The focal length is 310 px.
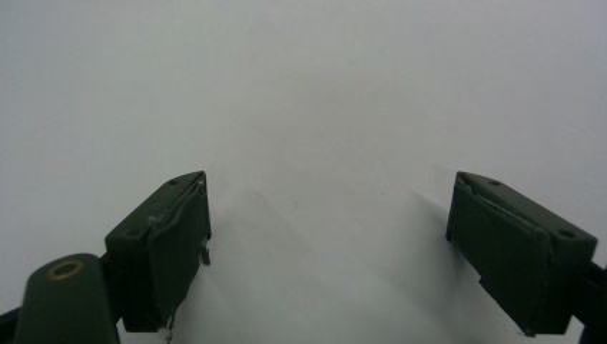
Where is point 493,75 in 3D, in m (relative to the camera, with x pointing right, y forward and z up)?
(0.086, 0.140, 0.044)

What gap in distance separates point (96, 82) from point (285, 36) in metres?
0.088

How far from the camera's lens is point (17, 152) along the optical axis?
118 mm

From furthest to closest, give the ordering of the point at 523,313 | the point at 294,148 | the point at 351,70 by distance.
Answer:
the point at 351,70
the point at 294,148
the point at 523,313

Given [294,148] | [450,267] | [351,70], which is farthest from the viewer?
[351,70]

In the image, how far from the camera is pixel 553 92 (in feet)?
0.444

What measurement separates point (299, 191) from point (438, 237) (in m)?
0.049

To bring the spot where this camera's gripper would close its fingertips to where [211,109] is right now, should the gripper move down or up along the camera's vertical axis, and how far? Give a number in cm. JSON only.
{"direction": "up", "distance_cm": 3.2}

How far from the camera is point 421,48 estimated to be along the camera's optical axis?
0.147m

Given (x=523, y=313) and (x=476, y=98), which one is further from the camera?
(x=476, y=98)

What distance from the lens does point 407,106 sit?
0.130 m

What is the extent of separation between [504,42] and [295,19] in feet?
0.339

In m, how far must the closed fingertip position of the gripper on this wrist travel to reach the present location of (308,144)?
0.020

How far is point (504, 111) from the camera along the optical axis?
0.427ft

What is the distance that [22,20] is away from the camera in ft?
0.514

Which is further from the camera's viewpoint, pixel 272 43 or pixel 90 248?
pixel 272 43

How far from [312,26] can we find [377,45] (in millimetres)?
33

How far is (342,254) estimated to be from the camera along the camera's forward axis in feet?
0.329

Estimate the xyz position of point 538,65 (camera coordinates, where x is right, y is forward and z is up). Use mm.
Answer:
(110, 143, 49)

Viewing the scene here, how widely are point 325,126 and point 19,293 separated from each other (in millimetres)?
108

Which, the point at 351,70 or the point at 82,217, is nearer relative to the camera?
the point at 82,217

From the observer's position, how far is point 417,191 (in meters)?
0.111

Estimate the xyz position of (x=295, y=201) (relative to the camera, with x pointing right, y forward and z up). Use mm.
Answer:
(-3, 109, -10)

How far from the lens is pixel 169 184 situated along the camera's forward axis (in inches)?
3.17

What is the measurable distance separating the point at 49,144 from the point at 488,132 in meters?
0.174

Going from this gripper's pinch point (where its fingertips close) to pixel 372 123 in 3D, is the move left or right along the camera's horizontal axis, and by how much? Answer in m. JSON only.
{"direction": "right", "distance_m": 0.019}

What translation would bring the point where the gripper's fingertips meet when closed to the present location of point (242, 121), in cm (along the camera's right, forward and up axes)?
(-3.3, 1.3, 2.7)
